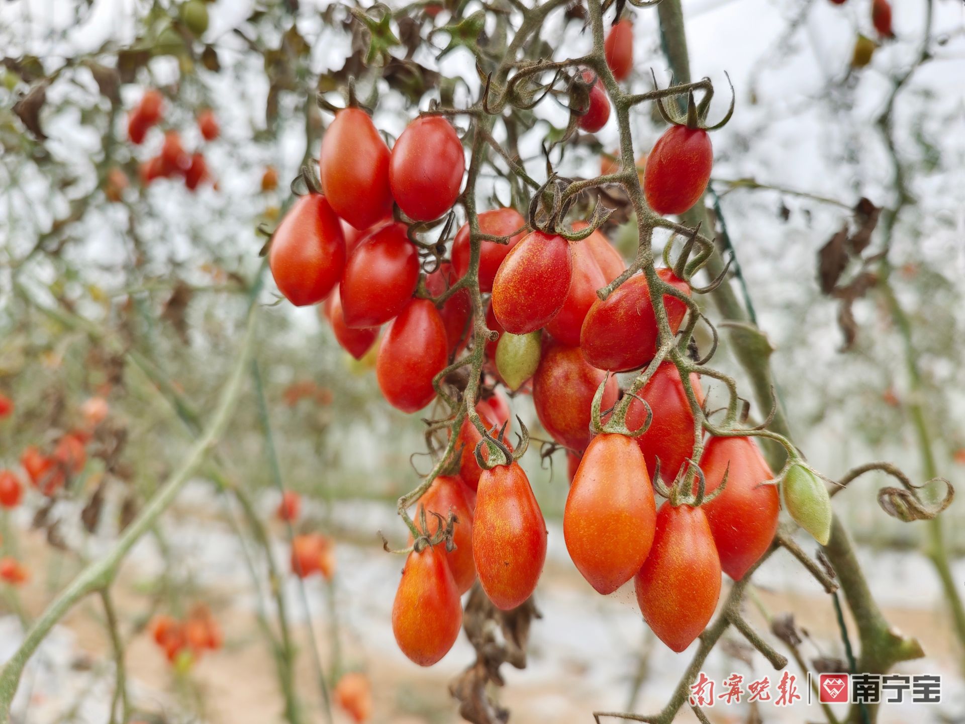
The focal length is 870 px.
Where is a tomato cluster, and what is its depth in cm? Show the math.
Location: (529, 362)
Edge pixels: (350, 111), (688, 642)
Size in pixels = √((688 − 350)² + (642 − 111)²) = 629 px
Actual size ≈ 17.9 cm
Depth = focal length × actual size / size in pixels = 870 × 17.9 / 629 = 24.8 cm
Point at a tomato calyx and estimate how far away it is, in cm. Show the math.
Location: (696, 108)
Edge pixels: (658, 110), (734, 105)
Size in pixels = √((734 − 658)² + (110 − 105)²) = 76 px
Actual size ≈ 2.1 cm
Depth = focal length × actual size / size in pixels = 870 × 2.1 / 76 = 24.0 cm
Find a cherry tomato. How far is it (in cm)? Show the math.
Location: (609, 513)
Edge pixels: (605, 594), (615, 435)
Size in pixels = √((615 − 605)² + (594 − 435)²) = 159 px
Actual size ≈ 3.9 cm
Depth = focal length × actual size / size in pixels = 870 × 3.9 / 159 = 21.3 cm
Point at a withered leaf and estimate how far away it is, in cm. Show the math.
Location: (832, 261)
Edge pixels: (824, 292), (843, 226)
Size in pixels = √((843 − 824)² + (292 − 226)²) = 69 px
Actual size ≈ 3.0 cm
Depth = focal length × actual size / size in pixels = 870 × 3.0 / 69 = 37.8 cm
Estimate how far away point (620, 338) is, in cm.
22.3
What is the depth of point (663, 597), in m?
0.219
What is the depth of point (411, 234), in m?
0.274
